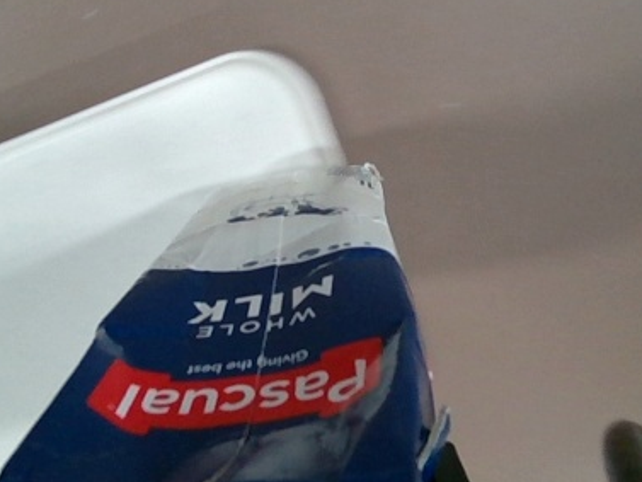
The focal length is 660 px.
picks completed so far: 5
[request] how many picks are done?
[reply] 5 picks
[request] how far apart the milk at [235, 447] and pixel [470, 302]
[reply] approx. 27.2 cm
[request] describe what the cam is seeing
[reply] A blue and white Pascual whole milk carton, printed text upside down, is in front of a white round-cornered object on a plain brownish surface.
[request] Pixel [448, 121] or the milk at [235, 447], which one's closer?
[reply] the milk at [235, 447]
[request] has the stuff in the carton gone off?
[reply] Can't tell from a photo whether the contents have spoiled.
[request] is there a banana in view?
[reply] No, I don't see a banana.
